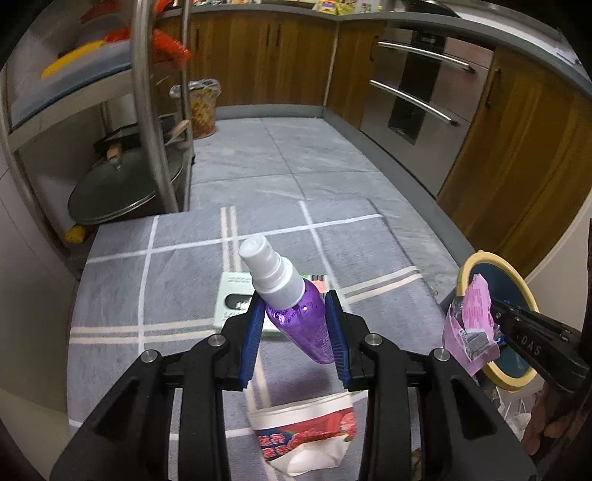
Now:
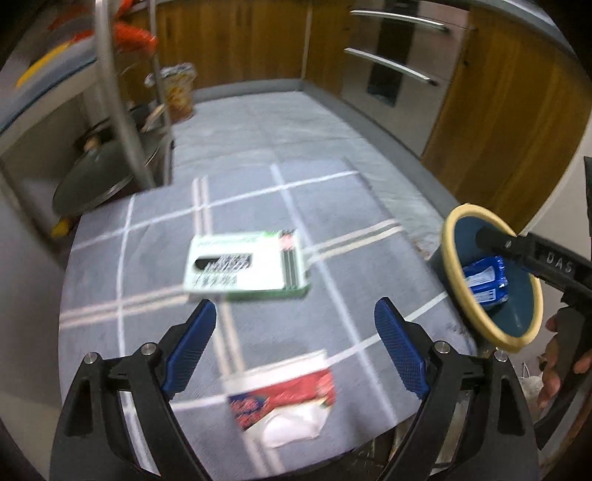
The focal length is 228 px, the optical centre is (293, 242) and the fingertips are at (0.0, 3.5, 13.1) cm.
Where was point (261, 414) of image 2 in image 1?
[287, 448]
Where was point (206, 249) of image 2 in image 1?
[237, 285]
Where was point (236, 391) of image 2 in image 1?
[263, 425]
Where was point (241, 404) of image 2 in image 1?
[268, 438]
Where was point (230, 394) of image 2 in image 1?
[256, 428]
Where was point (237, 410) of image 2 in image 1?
[263, 443]
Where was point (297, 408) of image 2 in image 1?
[321, 443]
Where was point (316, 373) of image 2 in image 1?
[340, 412]
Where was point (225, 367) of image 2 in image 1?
[252, 402]
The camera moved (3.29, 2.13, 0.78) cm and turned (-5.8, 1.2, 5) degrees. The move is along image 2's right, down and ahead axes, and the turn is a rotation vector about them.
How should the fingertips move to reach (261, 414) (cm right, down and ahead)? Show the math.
Match in image 1: (287, 448)
Lens distortion: too large to triangulate
Depth by eye ≈ 14.4 cm
Right of the camera ≈ -2.5 cm
Down from the camera ≈ 13.8 cm
Offset = (right, down, depth) − fingertips = (-2.5, 13.8, 14.4) − (0.0, 3.5, 13.1) = (-2.5, 10.3, 1.3) cm
Would the fingertips close on that exact spot? no
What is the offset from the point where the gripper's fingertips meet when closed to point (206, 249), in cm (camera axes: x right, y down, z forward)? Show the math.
Match in image 1: (237, 285)
Lens distortion: too large to triangulate
Depth by eye ≈ 24.2 cm
Right of the camera ≈ -9.7 cm
Down from the camera ≈ 0.7 cm
Offset = (right, down, depth) − fingertips = (-9.7, 0.7, 24.2) − (0.0, 3.5, 13.1) = (-9.7, -2.8, 11.1) cm
Would the fingertips close on that exact spot? no
